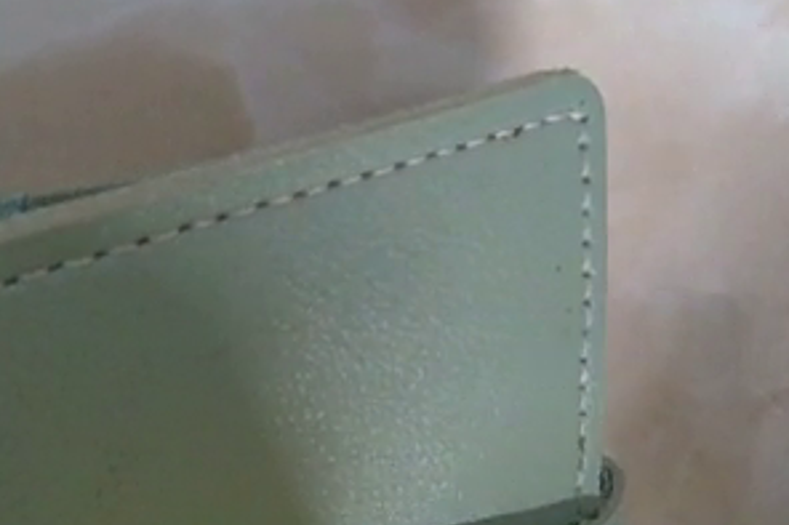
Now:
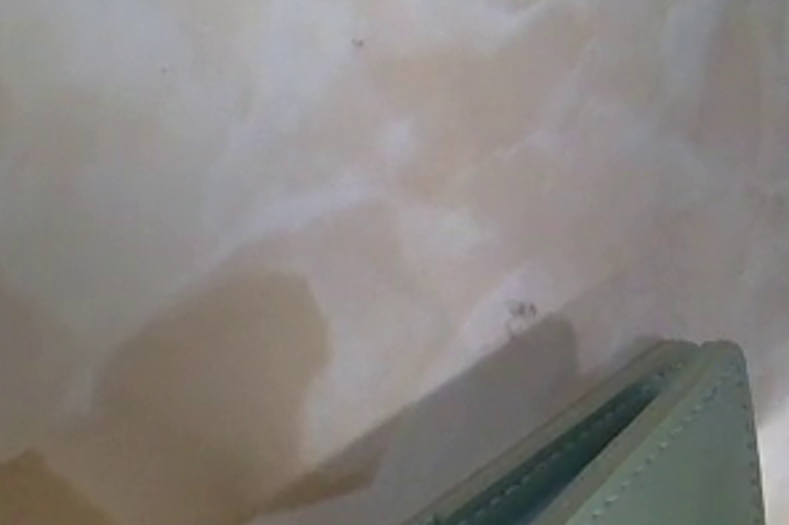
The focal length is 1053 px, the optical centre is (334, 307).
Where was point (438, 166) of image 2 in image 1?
out of view
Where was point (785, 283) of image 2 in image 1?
out of view
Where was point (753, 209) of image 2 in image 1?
out of view
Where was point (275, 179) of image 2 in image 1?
out of view
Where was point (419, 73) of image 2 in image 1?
out of view
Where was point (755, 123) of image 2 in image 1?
out of view
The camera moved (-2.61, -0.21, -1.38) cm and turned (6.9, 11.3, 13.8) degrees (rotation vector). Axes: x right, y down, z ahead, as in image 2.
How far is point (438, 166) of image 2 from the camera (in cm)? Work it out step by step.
In image 1: out of view, so can't triangulate
Depth ≈ 11.1 cm
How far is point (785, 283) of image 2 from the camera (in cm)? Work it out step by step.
In image 1: out of view, so can't triangulate
Depth ≈ 17.7 cm
